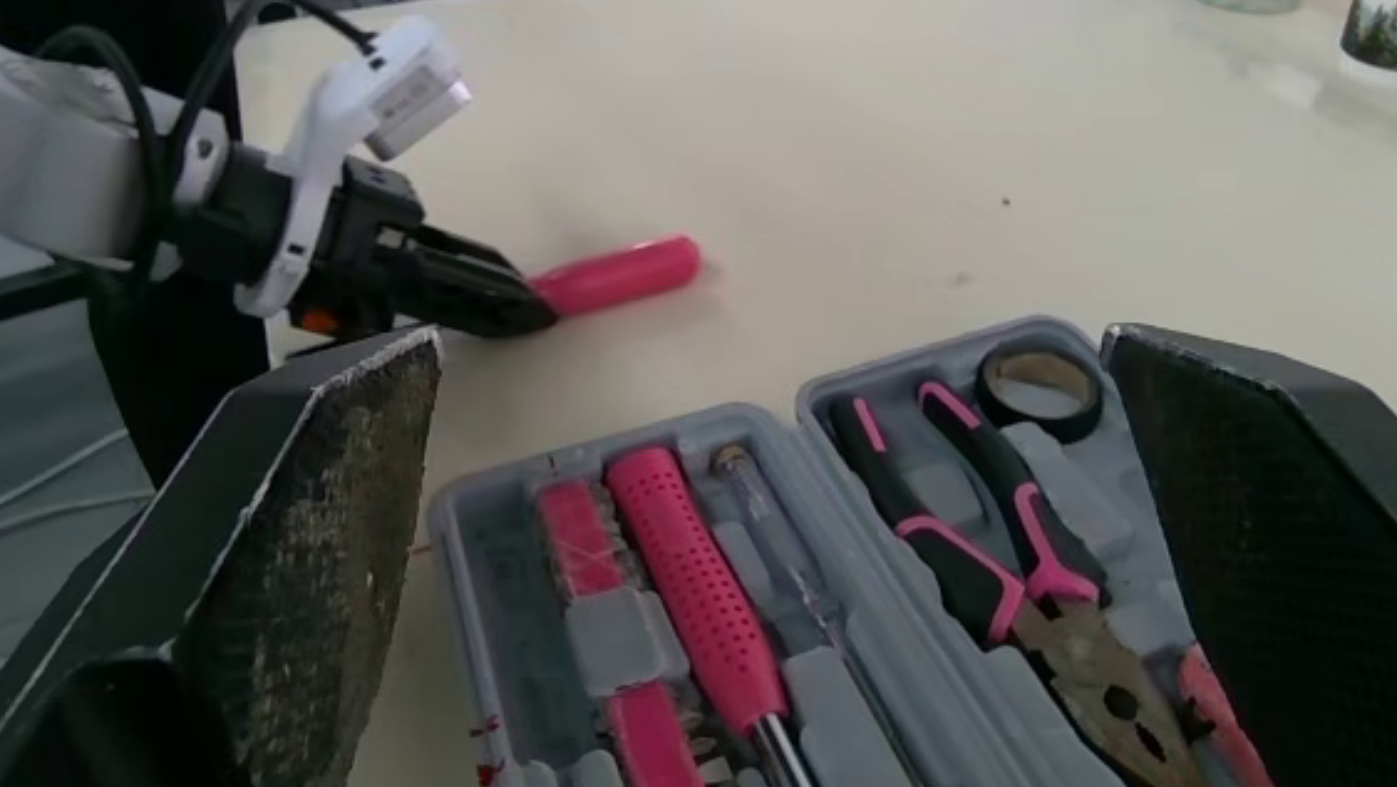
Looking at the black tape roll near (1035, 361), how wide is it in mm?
45 millimeters.
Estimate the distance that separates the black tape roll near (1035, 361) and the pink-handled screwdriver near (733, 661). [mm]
170 millimeters.
